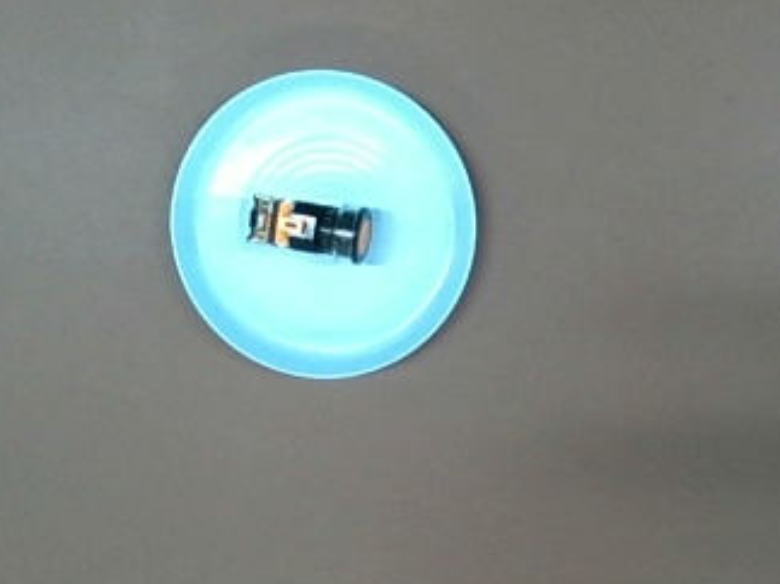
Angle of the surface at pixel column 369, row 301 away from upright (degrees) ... 88°
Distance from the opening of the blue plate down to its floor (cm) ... 1.0 centimeters
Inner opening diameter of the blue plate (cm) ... 17.1 centimeters
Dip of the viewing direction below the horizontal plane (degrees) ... 82°
